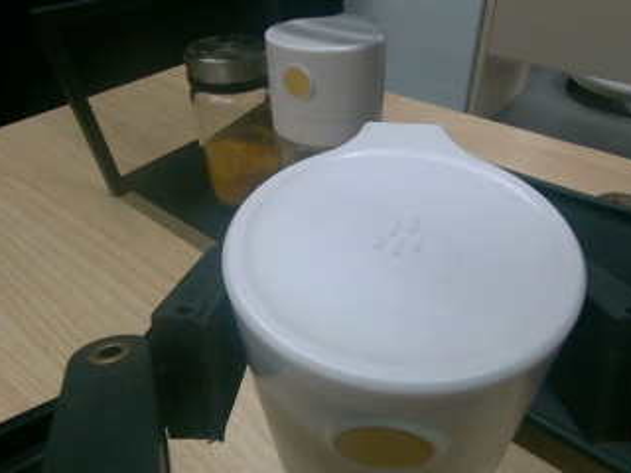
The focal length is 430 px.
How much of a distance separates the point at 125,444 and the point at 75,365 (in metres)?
0.020

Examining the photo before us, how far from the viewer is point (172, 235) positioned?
330 mm

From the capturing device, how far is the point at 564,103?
193.0cm

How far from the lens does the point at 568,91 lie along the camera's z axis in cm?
202.4

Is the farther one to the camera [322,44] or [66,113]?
[66,113]

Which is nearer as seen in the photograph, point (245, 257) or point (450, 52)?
point (245, 257)

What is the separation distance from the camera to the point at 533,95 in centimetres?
201.3

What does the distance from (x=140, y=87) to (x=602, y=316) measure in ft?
1.945

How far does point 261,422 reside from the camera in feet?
0.708

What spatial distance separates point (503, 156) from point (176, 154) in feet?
0.999

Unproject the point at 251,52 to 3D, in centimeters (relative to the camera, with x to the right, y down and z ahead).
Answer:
(-4.0, -11.6, 27.4)

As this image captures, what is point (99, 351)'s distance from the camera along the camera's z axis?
0.068 meters

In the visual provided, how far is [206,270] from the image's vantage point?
0.084 metres

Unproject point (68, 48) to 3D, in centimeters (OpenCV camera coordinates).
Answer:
(-16.8, -12.8, 30.4)

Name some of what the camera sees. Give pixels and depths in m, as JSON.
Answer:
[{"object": "round white lid", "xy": [405, 267], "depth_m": 0.061}]

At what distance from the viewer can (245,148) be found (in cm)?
29.2

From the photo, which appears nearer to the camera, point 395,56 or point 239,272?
point 239,272

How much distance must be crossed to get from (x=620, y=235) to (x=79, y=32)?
0.404 metres
